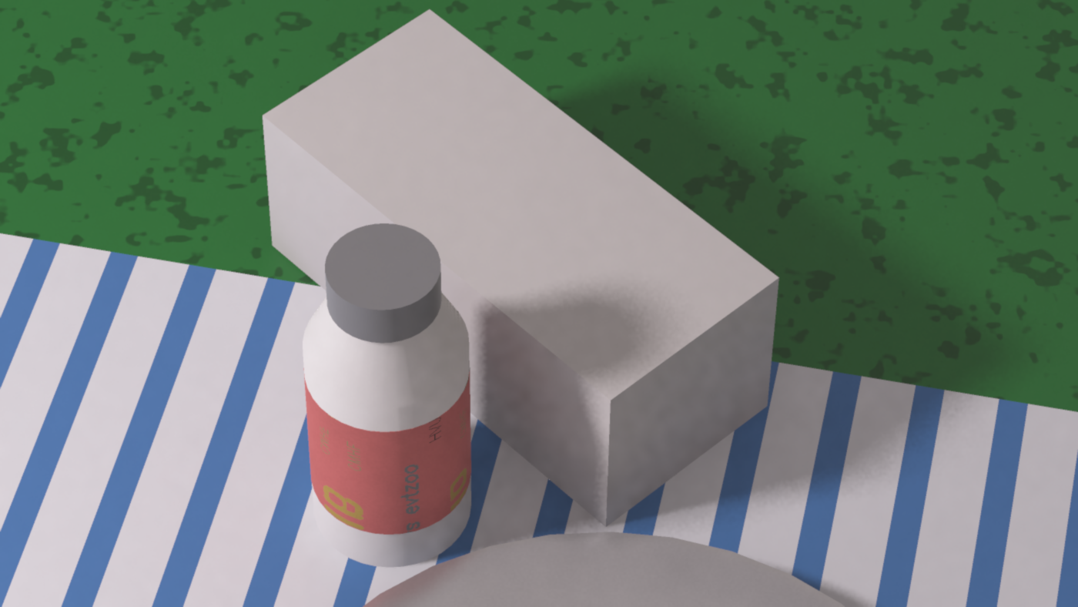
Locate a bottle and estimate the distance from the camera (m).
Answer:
(388, 401), 0.893 m

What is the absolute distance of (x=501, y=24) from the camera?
1.088m

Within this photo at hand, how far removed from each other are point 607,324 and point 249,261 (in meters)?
0.139

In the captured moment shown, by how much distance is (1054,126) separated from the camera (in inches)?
41.73

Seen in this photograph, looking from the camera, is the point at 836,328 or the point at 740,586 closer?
the point at 740,586

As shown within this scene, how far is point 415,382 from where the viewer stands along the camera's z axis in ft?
2.929

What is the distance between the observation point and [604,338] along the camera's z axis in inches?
36.54

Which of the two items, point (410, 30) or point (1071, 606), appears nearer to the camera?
point (1071, 606)

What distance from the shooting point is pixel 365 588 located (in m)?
0.942

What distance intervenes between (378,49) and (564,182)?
76 millimetres

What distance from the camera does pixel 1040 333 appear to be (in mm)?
1004

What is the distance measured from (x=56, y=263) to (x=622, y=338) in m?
0.190

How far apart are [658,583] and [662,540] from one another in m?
0.013

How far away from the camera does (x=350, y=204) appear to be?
97.0 centimetres

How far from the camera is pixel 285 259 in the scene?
3.351 feet

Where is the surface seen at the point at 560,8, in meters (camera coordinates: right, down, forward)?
(0.007, -0.094, 1.093)

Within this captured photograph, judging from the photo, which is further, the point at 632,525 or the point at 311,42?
the point at 311,42

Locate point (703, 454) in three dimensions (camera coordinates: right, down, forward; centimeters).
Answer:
(4.7, 4.3, 97.3)
